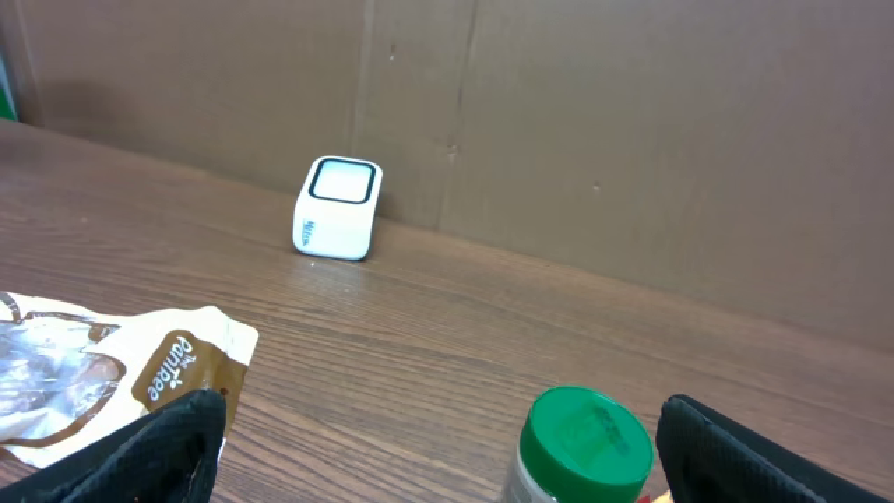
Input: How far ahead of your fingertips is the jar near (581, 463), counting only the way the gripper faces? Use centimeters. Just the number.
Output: 8.0
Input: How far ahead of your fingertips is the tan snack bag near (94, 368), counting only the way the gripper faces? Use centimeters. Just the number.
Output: 15.8
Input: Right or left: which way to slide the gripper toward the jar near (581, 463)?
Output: right
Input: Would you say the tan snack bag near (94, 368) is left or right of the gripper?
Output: left
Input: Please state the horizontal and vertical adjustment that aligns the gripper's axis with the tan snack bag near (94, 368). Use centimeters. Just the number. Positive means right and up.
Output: -22.6, -11.9
